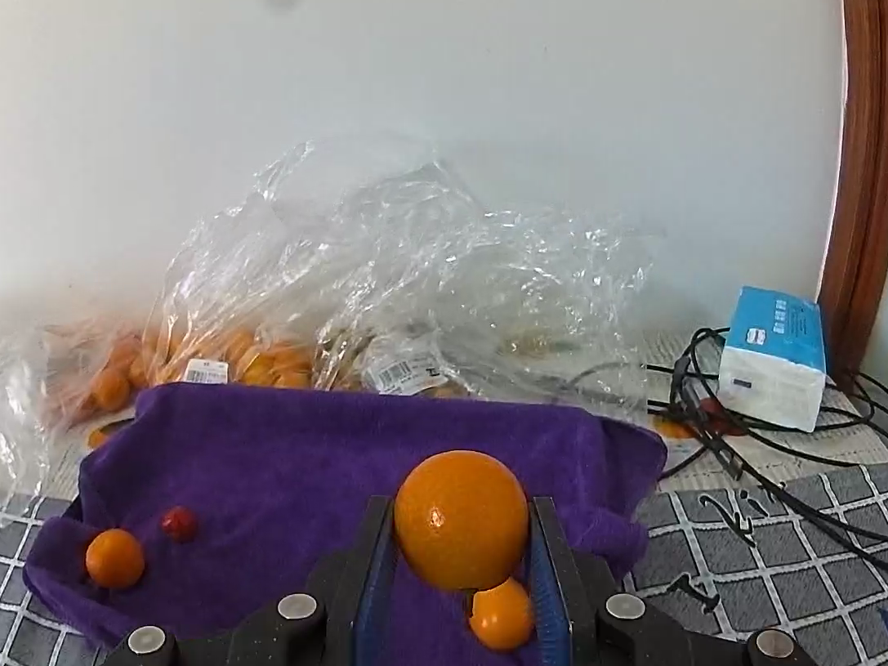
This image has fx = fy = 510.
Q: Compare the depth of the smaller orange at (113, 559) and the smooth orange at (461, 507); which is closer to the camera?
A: Closer: the smooth orange
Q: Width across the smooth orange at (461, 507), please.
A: I'd put it at 28 millimeters.
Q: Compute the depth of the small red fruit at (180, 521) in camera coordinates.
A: Estimated at 267 millimeters.
